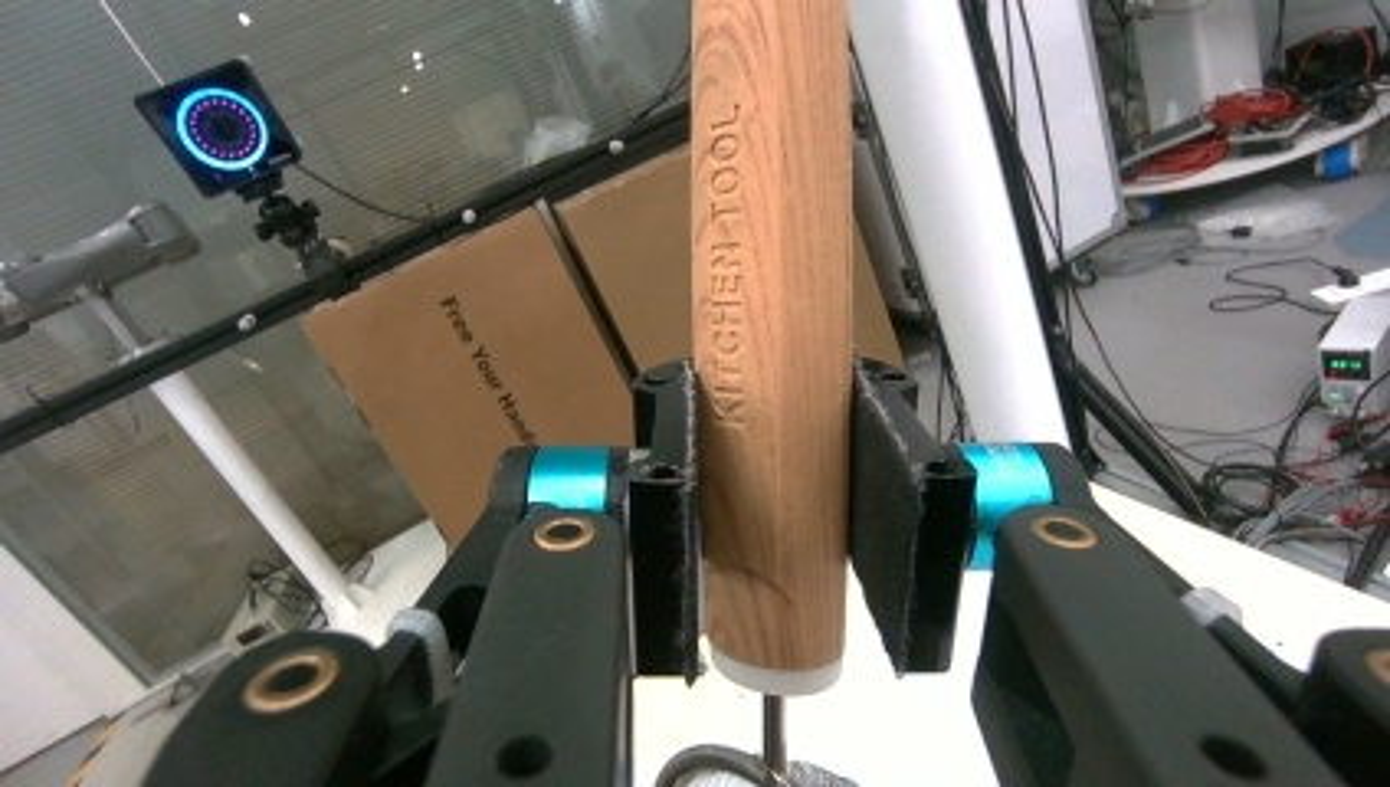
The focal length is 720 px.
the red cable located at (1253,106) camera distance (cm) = 227.6
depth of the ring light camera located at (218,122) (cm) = 87.8
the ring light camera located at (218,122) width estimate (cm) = 12.8
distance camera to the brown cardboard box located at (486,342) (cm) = 185.1
